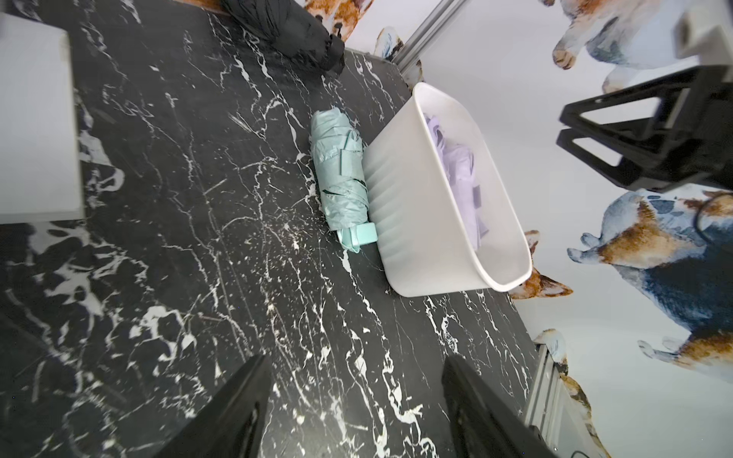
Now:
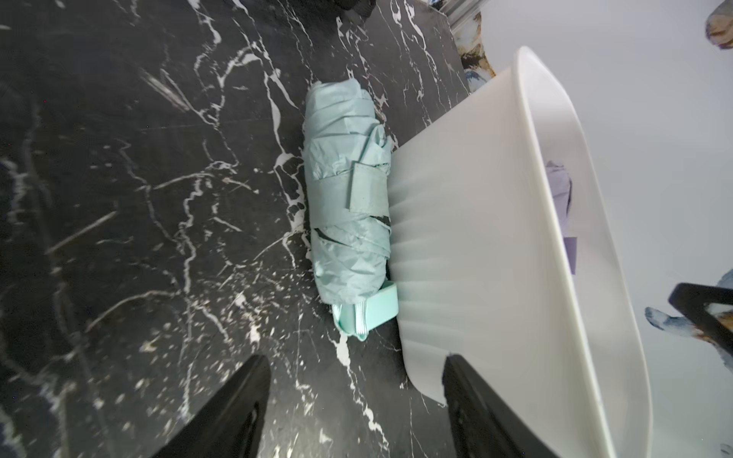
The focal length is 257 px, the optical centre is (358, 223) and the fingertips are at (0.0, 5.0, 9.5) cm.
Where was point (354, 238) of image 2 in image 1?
[345, 191]
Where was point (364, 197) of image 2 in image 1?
[349, 168]
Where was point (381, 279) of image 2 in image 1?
[364, 217]
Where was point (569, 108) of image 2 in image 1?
[462, 112]
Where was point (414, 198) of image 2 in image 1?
[377, 171]
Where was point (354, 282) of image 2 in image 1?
[348, 215]
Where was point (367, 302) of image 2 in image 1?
[357, 227]
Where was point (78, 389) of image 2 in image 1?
[222, 254]
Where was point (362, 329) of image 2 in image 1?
[356, 242]
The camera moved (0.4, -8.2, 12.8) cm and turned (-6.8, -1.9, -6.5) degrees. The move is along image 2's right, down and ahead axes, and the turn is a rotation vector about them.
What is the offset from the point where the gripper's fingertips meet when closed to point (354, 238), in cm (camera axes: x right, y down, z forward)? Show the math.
Same point in image 1: (345, 191)
Lens distortion: small
With the camera's turn undone = (345, 191) rotated by (6.8, 1.9, 6.5) degrees = (359, 159)
Parallax in y = 159 - 238 = -79 px
Pixels from centre = 159 - 223 = -64 px
Depth = (focal length * move down - pixels from centre * move ahead) / parallax = (257 * (-8.2) - (-64) * 12.8) / (-79) = (-2107.4 - (-819.2)) / (-79) = -1288.2 / (-79) = 16.3 cm
Right of the camera = (x - centre x) * depth / focal length = (354 - 358) * 16.3 / 257 = -0.3 cm
Down from the camera = (y - centre y) * depth / focal length = (238 - 223) * 16.3 / 257 = 1.0 cm
Offset = (right, down, depth) - fingertips = (-0.3, 1.0, 16.3) - (0.0, 5.0, 9.5) = (-0.3, -4.0, 6.8) cm
Is that point where the fingertips would close? no
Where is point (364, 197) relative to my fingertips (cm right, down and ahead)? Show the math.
Same point in image 1: (349, 168)
Lens distortion: small
With the camera's turn undone = (349, 168) rotated by (6.8, 1.9, 6.5) degrees = (366, 135)
Parallax in y = 135 - 197 = -62 px
Pixels from centre = 135 - 223 = -88 px
Depth = (focal length * move down - pixels from centre * move ahead) / parallax = (257 * (-8.2) - (-88) * 12.8) / (-62) = (-2107.4 - (-1126.4)) / (-62) = -981 / (-62) = 15.8 cm
Right of the camera = (x - centre x) * depth / focal length = (364 - 358) * 15.8 / 257 = 0.4 cm
Down from the camera = (y - centre y) * depth / focal length = (197 - 223) * 15.8 / 257 = -1.6 cm
Offset = (right, down, depth) - fingertips = (0.4, -1.6, 15.8) - (0.0, 5.0, 9.5) = (0.4, -6.6, 6.3) cm
Is that point where the fingertips would close? no
